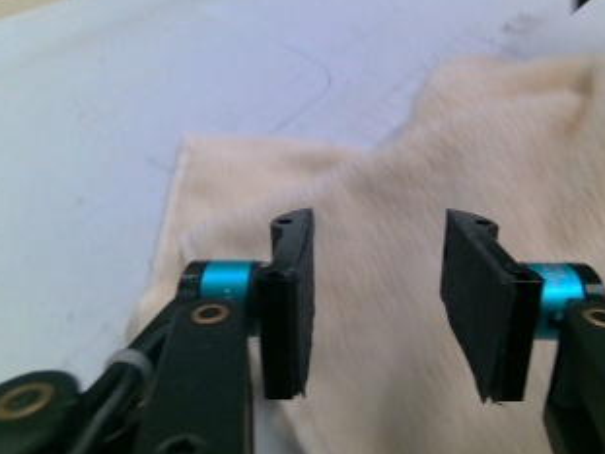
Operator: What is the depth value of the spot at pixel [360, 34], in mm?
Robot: 346mm
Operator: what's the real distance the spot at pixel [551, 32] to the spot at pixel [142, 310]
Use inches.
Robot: 15.9in
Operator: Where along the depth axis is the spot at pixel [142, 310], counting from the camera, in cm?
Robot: 18.9cm
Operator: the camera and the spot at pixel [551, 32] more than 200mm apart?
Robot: yes
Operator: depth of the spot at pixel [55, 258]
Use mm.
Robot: 206mm
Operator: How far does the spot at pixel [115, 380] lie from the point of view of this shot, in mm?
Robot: 65mm
